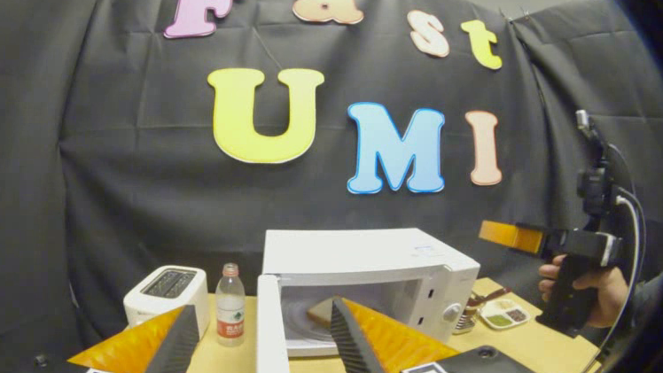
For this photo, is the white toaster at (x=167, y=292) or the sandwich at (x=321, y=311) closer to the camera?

The white toaster, it seems.

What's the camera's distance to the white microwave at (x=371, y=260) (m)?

It's 0.549 m away.

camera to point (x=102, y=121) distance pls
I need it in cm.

63.9 cm, roughly.

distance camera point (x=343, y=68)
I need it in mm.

Estimated at 867 mm.

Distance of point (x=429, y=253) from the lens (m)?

That's 0.590 m.

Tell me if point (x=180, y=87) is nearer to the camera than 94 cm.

yes

